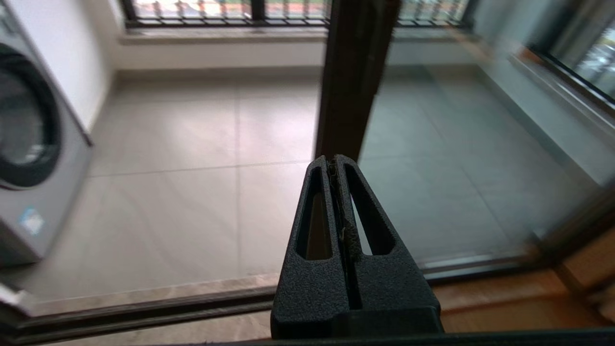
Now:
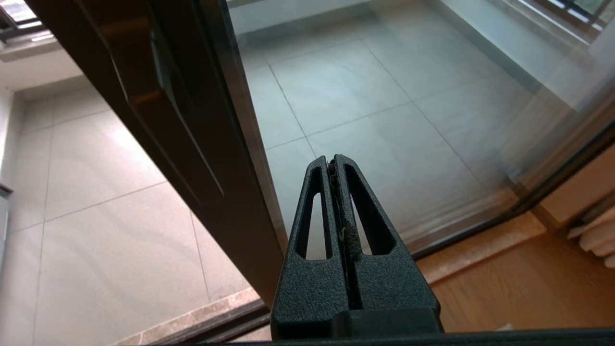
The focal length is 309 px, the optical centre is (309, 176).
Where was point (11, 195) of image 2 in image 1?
[92, 148]
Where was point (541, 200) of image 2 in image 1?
[564, 260]
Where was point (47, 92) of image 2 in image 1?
[142, 75]
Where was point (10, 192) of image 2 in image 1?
[92, 145]
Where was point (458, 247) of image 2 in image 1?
[478, 284]
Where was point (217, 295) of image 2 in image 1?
[247, 272]
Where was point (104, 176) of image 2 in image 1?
[171, 151]
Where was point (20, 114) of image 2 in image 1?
[115, 88]
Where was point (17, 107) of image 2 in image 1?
[115, 82]
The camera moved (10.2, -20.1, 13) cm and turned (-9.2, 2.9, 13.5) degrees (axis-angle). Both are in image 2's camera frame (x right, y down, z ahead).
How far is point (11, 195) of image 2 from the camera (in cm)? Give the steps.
In image 1: (92, 148)
Lens distortion: small
With the camera's turn undone = (92, 148) rotated by (9.2, -2.9, -13.5) degrees = (58, 152)
Disparity in x = 58 − 11 = 47 px
Pixels from centre = 58 − 309 = -251 px
Depth = (focal length × move right − pixels from centre × move ahead) ÷ disparity = (309 × 10.2 − (-251) × 13) ÷ 47 = (3151.8 − (-3263)) ÷ 47 = 6414.8 ÷ 47 = 136.5 cm
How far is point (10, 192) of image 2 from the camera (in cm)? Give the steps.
In image 1: (92, 145)
Lens distortion: small
With the camera's turn undone = (92, 145) rotated by (9.2, -2.9, -13.5) degrees = (57, 149)
Disparity in x = 57 − 10 = 47 px
Pixels from centre = 57 − 309 = -252 px
Depth = (focal length × move right − pixels from centre × move ahead) ÷ disparity = (309 × 10.2 − (-252) × 13) ÷ 47 = (3151.8 − (-3276)) ÷ 47 = 6427.8 ÷ 47 = 136.8 cm
